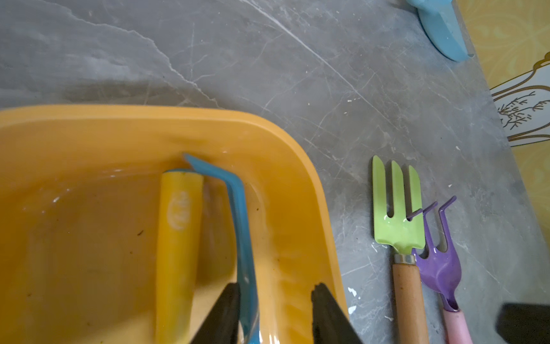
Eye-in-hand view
the grey marble-look tabletop at x=263, y=54–the lime-green painted fork at x=397, y=220 distance: 8.4 inches
the spot at x=338, y=147–the shallow yellow-orange plastic storage box at x=196, y=120 distance: 6.4 inches
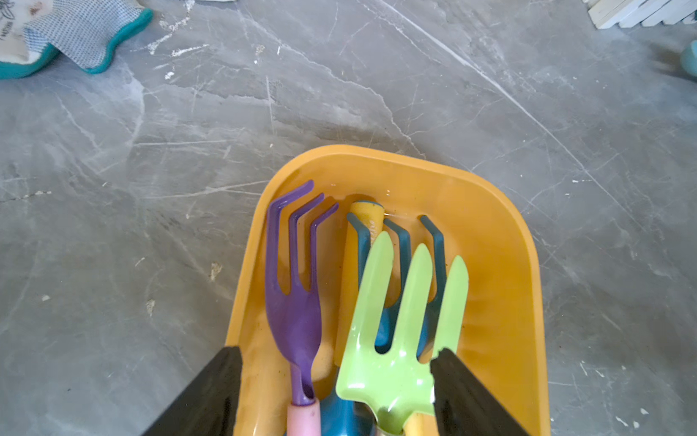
the spot at x=75, y=283–the green rake at x=389, y=374 distance: 7.9 inches
the spot at x=207, y=109–the spot at x=267, y=364 distance: 7.1 inches
